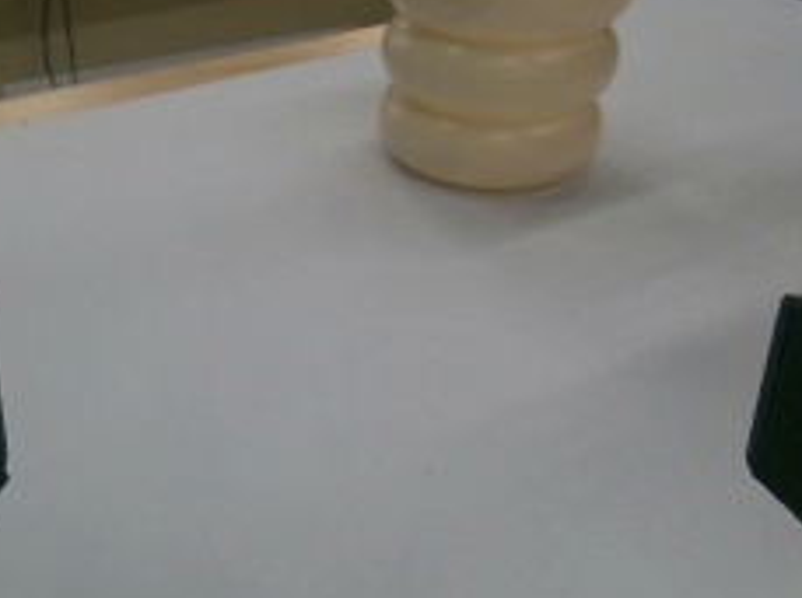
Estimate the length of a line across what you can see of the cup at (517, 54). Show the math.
Real size ≈ 9.6 cm
Endpoints: (382, 47), (613, 59)
Size in pixels = √((613 − 382)² + (59 − 47)²) = 231 px
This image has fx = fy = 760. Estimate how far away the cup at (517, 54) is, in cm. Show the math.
Distance = focal length × real size ÷ size in pixels = 760 × 9.6 ÷ 231 = 31.6 cm
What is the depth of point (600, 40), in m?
0.313
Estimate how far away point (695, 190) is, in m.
0.342
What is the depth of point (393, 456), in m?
0.213
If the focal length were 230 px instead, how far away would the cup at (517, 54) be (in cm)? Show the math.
Distance = focal length × real size ÷ size in pixels = 230 × 9.6 ÷ 231 = 9.6 cm
